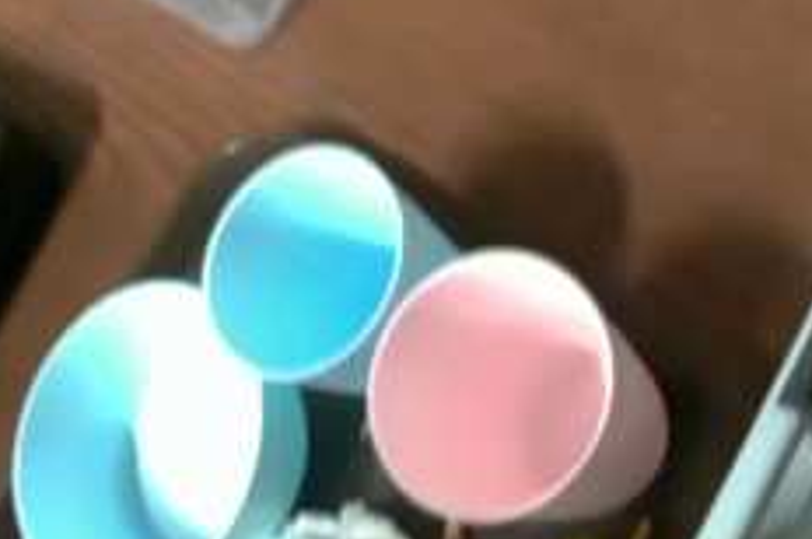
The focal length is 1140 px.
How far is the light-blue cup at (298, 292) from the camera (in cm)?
37.0
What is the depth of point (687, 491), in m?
0.372
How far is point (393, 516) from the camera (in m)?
0.412
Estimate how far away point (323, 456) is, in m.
0.435
